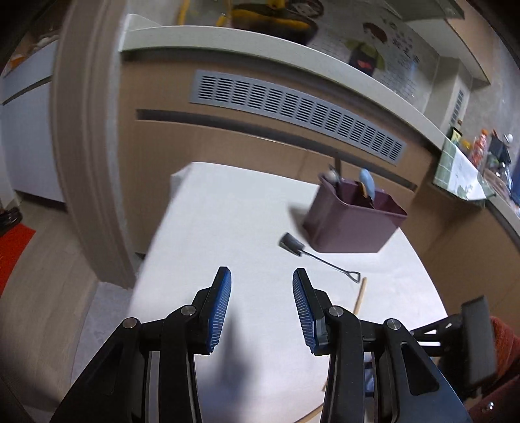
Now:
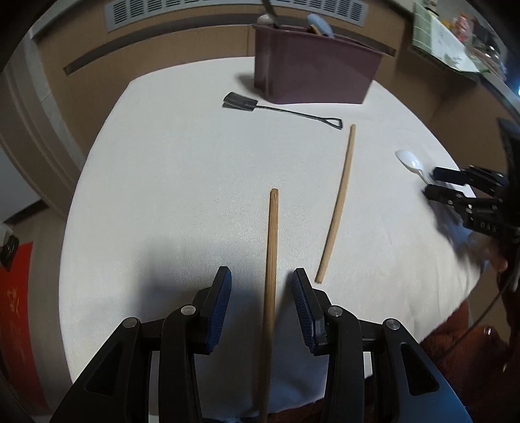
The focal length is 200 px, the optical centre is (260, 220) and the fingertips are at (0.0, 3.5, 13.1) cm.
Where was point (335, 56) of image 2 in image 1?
[372, 223]
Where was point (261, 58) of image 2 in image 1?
[318, 208]
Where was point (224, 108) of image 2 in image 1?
[279, 247]
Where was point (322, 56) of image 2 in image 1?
[364, 223]
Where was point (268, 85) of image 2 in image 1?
[317, 236]
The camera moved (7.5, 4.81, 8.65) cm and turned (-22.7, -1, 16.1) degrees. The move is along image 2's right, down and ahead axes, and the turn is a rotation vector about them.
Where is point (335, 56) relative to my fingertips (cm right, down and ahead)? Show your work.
In image 1: (372, 223)
Lens distortion: too large to triangulate
Depth ≈ 17.6 cm
Right of the camera ≈ 9.4 cm
Down from the camera ≈ -20.7 cm
From the fingertips = (right, down, depth) - fingertips = (9.4, -20.7, 17.6) - (0.0, 3.5, 13.1) = (9.4, -24.2, 4.5) cm
Would the fingertips close on that exact spot? no
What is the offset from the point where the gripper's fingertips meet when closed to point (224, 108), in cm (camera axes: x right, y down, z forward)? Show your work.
In image 1: (279, 247)
Lens distortion: too large to triangulate
Depth ≈ 21.7 cm
Right of the camera ≈ -4.5 cm
Down from the camera ≈ -13.8 cm
From the fingertips = (right, down, depth) - fingertips = (-4.5, -13.8, 21.7) - (0.0, 3.5, 13.1) = (-4.5, -17.3, 8.6) cm
Would the fingertips close on that exact spot? no
